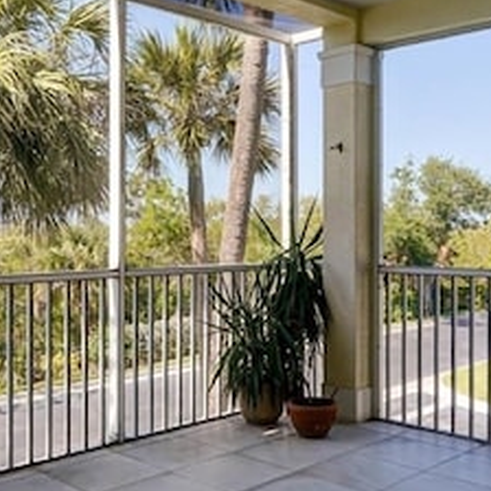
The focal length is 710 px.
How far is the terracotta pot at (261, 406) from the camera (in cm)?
425.8
